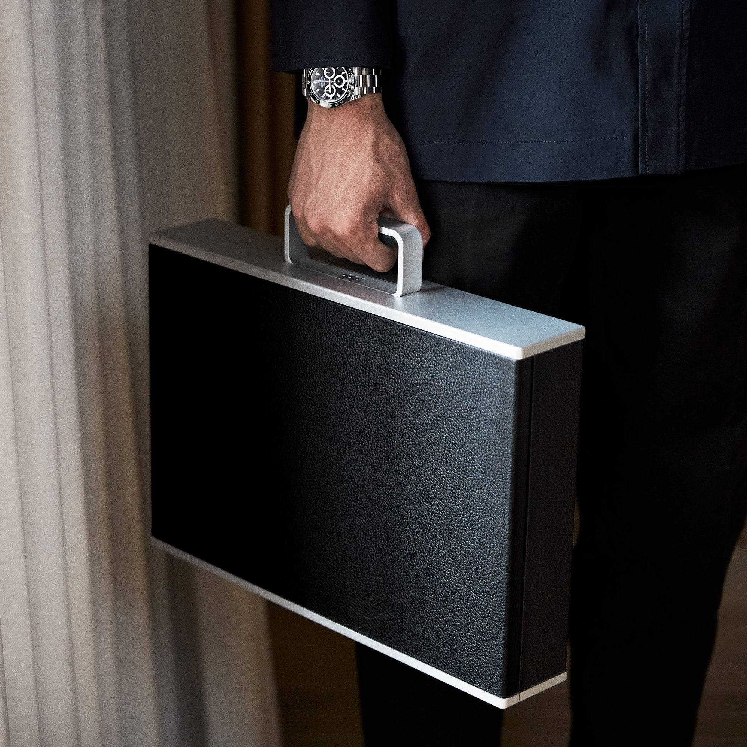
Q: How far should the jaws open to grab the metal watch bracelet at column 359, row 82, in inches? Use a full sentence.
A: Measured across, the metal watch bracelet at column 359, row 82 comes to 0.9 in.
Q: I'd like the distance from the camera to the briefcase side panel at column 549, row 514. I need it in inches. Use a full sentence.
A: The distance from the camera to the briefcase side panel at column 549, row 514 is 42.6 in.
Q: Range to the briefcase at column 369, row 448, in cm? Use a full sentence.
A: In camera coordinates, the briefcase at column 369, row 448 has a depth of 113.7 cm.
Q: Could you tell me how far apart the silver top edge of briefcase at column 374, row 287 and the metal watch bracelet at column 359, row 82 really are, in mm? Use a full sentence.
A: Taking depth into account, the silver top edge of briefcase at column 374, row 287 and the metal watch bracelet at column 359, row 82 are 143 mm apart.
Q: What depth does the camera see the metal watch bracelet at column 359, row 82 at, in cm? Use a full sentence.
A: The distance between the lens and the metal watch bracelet at column 359, row 82 is 114.7 cm.
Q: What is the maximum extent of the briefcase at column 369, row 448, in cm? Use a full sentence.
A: From one end to the other, the briefcase at column 369, row 448 is roughly 39.0 cm.
